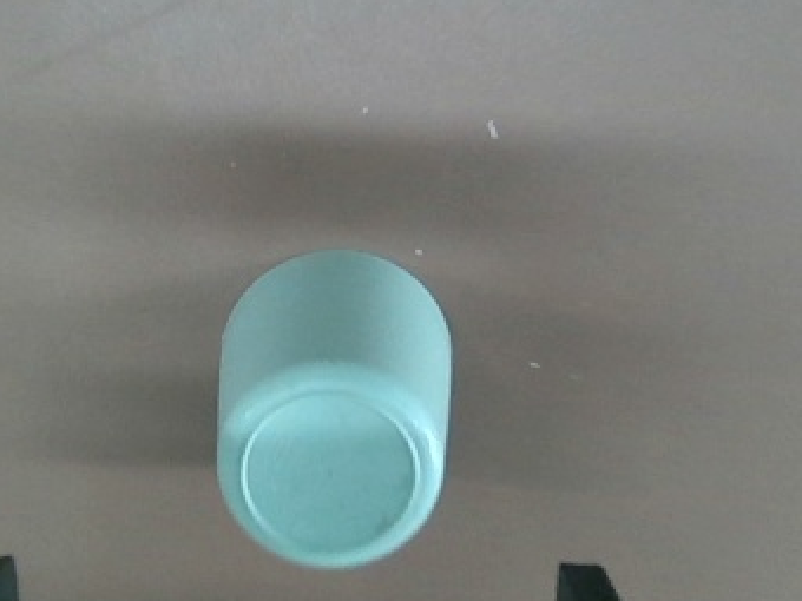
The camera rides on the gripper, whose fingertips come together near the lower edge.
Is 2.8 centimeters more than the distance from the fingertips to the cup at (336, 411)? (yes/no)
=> No.
